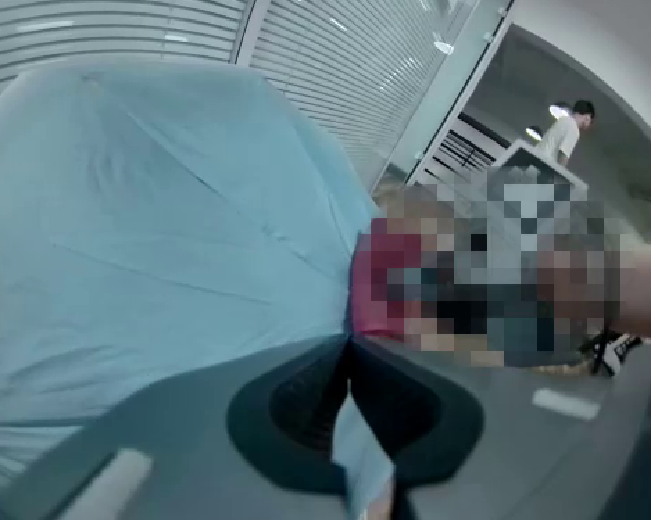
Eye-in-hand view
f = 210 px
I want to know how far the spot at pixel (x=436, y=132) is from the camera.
1672 mm
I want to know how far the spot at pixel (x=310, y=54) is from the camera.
425 mm
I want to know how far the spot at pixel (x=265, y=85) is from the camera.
228 mm
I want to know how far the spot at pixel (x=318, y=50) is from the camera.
425 mm
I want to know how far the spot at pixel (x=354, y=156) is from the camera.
1003 mm
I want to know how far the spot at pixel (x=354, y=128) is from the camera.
822 mm
